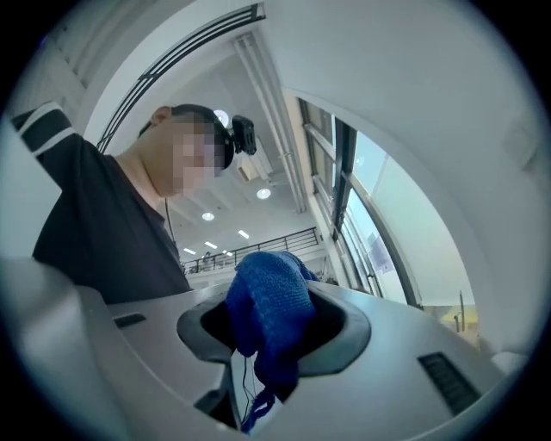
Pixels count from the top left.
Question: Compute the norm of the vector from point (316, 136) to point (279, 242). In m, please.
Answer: 4.252 m

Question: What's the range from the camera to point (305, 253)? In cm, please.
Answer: 478.7 cm

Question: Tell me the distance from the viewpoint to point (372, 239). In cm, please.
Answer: 146.2 cm

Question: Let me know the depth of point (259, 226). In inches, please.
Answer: 240.0 in

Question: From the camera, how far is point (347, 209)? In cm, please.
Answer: 215.1 cm

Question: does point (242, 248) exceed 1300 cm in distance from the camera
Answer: no

